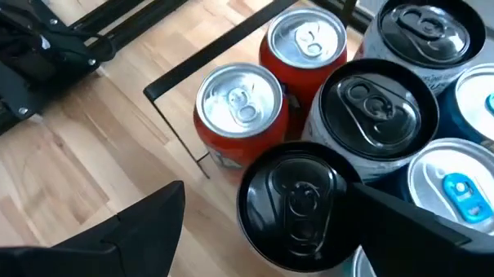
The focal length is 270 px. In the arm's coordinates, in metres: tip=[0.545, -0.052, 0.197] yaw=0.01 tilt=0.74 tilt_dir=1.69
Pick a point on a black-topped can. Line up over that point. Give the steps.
Black-topped can: pixel (298, 203)
Where the gripper would land: (273, 193)
Gap right in the image ~ 0.011 m
Gap up in the image ~ -0.004 m
Image right, in the arm's axes = (cos(yaw), sin(yaw)) = (cos(0.01), sin(0.01)) = (1.000, 0.010)
Image up, in the arm's axes = (-sin(yaw), cos(yaw)) = (-0.010, 1.000)
Move = gap right * image right + gap up * image up = 0.011 * (1.000, 0.010) + (-0.004) * (-0.010, 1.000) = (0.011, -0.004) m
New position = tip + move = (0.545, -0.052) + (0.011, -0.004) = (0.556, -0.056) m
Distance to move = sqrt(0.011**2 + (-0.004)**2) = 0.012 m
Lined up before the move (within 0.02 m)? 0.012 < 0.02, so yes
